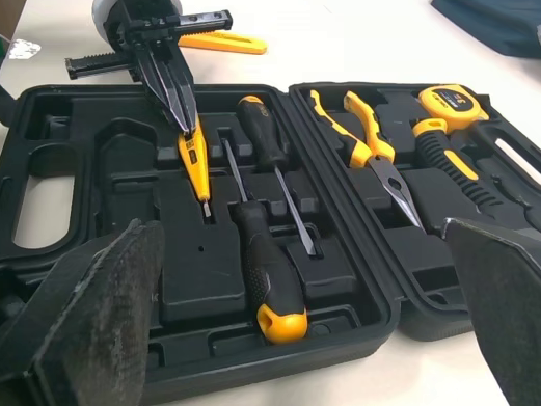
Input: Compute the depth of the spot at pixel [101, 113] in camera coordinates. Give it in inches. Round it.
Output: 11in
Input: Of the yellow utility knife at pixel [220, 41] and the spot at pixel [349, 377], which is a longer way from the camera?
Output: the yellow utility knife at pixel [220, 41]
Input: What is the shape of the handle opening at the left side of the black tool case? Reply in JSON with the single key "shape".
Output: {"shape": "rounded rectangle"}
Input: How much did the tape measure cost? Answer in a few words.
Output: Can't tell from the photo.
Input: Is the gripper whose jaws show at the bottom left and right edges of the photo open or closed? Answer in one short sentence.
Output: The gripper is open.
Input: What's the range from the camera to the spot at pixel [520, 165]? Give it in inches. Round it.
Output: 12in
